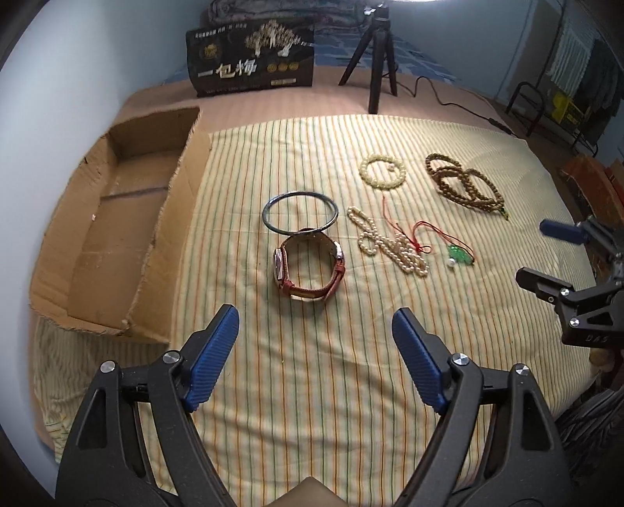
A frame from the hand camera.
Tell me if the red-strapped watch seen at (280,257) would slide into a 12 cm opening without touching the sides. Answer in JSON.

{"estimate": true}

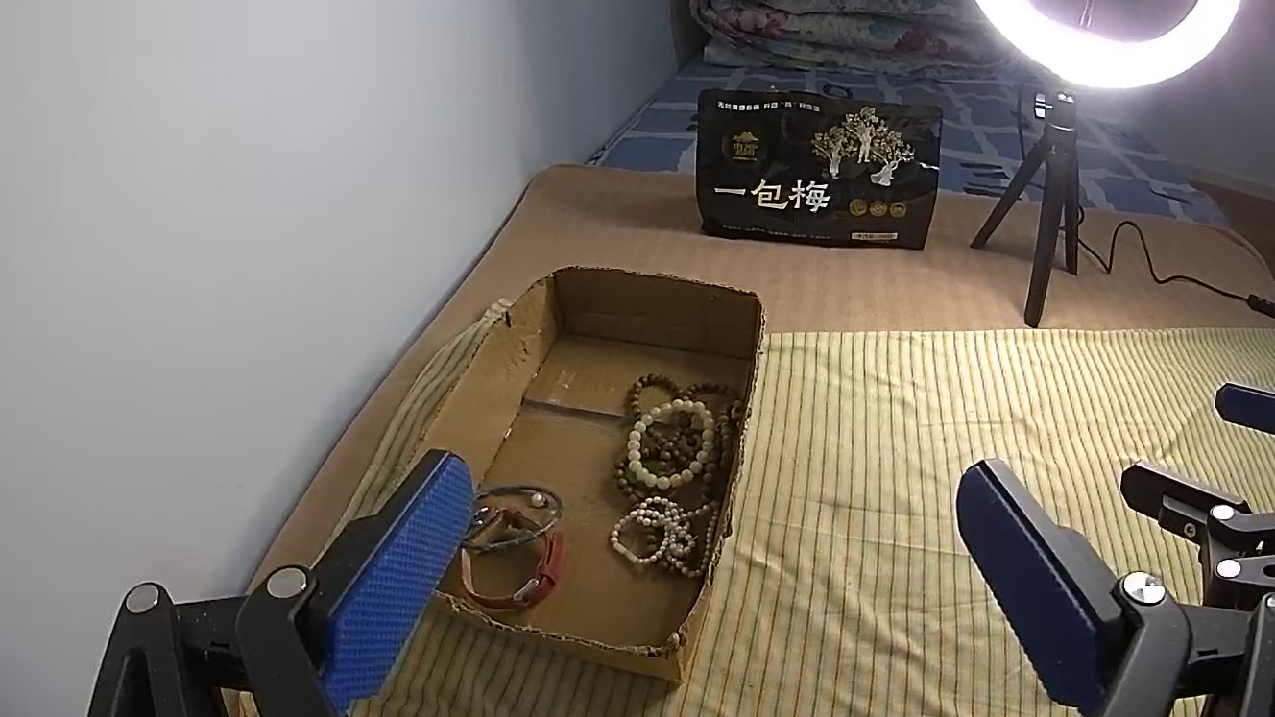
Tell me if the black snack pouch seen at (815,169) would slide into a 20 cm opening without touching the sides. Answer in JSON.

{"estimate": true}

